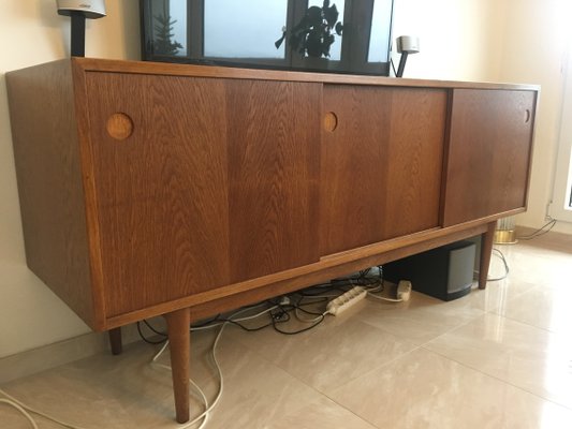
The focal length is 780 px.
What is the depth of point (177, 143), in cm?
226.7
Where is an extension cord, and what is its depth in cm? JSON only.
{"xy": [346, 300], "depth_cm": 346.2}
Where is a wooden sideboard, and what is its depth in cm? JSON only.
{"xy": [247, 182], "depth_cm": 243.4}
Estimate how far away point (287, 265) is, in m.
2.607
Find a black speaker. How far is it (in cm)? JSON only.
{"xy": [437, 270], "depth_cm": 354.2}
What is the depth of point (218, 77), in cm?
230.8
